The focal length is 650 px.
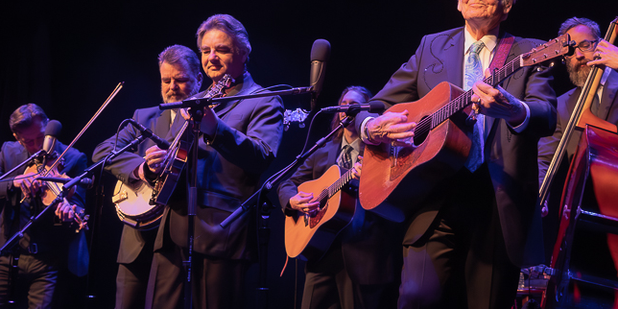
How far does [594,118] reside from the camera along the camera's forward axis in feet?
10.3

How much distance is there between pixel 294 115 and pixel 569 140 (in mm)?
2443

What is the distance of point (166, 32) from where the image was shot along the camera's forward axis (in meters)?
6.08

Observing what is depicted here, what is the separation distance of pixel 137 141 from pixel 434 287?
2.25m

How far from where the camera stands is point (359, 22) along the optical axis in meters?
5.57

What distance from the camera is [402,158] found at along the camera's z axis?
7.88 ft

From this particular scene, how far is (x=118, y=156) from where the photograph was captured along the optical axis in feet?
13.7

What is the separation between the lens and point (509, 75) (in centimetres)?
231

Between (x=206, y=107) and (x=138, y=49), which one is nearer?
(x=206, y=107)

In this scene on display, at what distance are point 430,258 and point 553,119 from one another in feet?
2.16

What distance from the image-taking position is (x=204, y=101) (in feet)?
9.83

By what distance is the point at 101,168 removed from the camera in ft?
13.2

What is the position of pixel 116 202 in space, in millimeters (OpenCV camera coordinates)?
(-1196, 294, 4134)

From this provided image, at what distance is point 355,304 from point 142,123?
1.78m

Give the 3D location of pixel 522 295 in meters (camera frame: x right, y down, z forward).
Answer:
(1.02, 0.67, 3.06)

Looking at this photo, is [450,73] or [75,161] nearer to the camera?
[450,73]

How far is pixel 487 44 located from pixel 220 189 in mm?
1680

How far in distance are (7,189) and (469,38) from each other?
12.9 ft

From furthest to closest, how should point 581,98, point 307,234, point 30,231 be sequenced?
point 30,231 > point 307,234 > point 581,98

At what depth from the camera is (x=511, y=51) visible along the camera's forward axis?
7.81 feet

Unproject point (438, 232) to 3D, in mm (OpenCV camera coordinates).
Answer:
(460, 278, 2291)

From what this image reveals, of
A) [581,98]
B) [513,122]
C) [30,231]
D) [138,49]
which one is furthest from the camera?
[138,49]

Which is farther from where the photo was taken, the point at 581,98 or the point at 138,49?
the point at 138,49
